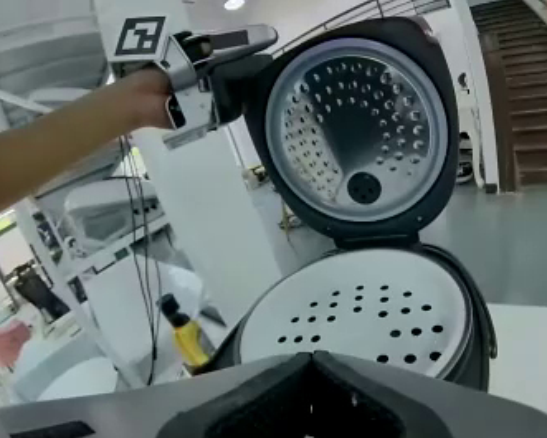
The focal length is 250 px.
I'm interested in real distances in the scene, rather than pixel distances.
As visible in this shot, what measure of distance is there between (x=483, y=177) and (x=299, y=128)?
2314 millimetres

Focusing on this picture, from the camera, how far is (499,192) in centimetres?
157.5

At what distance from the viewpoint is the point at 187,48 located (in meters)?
0.250

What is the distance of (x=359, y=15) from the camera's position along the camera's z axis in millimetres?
4763

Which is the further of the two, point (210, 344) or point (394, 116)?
point (210, 344)

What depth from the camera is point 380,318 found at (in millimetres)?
254

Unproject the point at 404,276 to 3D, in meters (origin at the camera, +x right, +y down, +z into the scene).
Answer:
(0.164, 0.073, 0.282)

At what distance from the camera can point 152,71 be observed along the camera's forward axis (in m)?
0.248

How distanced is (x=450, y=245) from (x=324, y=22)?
6.466m

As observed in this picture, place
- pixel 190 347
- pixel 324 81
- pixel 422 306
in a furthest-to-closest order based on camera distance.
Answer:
pixel 190 347, pixel 324 81, pixel 422 306

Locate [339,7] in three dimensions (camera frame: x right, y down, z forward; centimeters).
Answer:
(140.4, -517.2, 490.9)

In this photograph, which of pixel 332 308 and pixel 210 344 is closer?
pixel 332 308

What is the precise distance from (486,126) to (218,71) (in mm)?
2174

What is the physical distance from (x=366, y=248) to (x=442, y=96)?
0.703 feet

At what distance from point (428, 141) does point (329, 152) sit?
0.424ft

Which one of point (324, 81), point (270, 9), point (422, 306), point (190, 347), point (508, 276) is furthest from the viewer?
point (270, 9)

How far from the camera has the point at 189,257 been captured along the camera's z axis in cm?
95.6

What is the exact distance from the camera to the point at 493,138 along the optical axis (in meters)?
1.473

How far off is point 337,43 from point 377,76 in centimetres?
5.7

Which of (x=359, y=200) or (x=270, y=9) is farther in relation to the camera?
(x=270, y=9)

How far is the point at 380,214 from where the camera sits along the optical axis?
32.4cm

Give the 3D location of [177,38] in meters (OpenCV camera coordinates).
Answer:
(-0.109, -0.194, 0.237)

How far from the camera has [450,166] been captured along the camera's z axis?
23.9cm
